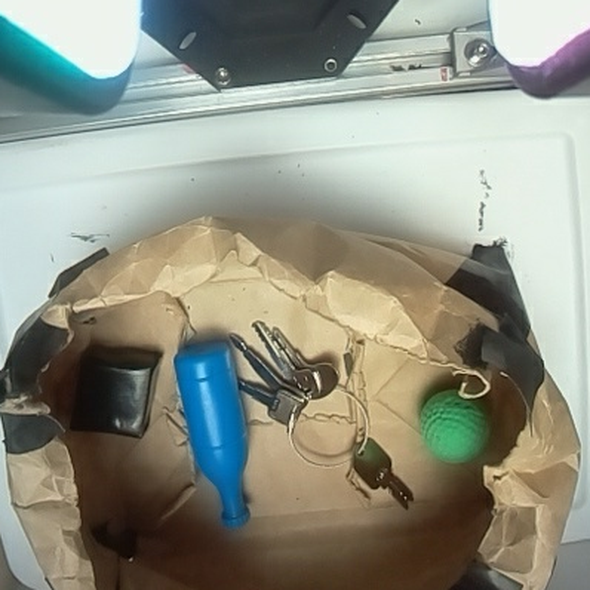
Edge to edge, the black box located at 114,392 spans 4.3 cm.
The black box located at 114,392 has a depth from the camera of 27.9 cm.
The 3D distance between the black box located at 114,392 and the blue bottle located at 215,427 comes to 6.2 cm.
